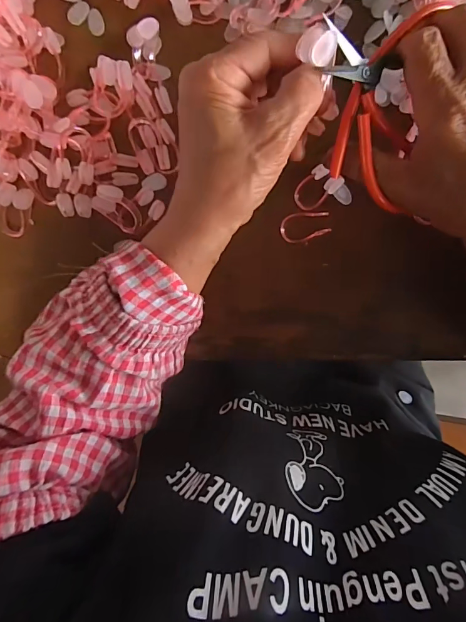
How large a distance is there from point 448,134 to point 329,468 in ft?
0.68

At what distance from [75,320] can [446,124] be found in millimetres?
232

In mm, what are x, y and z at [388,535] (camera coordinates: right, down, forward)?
(80, 115, 193)

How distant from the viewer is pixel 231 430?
0.26 meters

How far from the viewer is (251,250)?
0.28 meters

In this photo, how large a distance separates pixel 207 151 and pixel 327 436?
20.3 cm

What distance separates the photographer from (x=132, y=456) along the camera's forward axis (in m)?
0.29

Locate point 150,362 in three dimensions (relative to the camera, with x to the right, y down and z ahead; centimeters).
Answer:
(-5.1, 3.2, 25.3)

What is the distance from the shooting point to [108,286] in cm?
23.2

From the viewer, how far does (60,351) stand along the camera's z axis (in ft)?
0.80

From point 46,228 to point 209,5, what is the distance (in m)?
0.20

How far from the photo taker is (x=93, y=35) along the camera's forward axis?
280mm

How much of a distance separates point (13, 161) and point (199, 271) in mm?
161

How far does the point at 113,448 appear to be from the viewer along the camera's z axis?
25.8 centimetres

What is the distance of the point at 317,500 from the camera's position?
217 millimetres

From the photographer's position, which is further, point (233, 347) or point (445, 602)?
point (233, 347)

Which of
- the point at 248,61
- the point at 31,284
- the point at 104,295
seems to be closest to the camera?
the point at 248,61

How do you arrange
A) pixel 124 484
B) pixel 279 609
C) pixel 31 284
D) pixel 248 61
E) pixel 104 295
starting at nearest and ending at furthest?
1. pixel 279 609
2. pixel 248 61
3. pixel 104 295
4. pixel 124 484
5. pixel 31 284

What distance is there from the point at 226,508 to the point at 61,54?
12.48 inches

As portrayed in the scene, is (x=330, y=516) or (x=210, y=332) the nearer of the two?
(x=330, y=516)

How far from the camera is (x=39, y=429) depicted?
0.797 feet

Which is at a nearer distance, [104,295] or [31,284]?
[104,295]

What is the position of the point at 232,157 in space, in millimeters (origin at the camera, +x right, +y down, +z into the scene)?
(0, -78, 194)
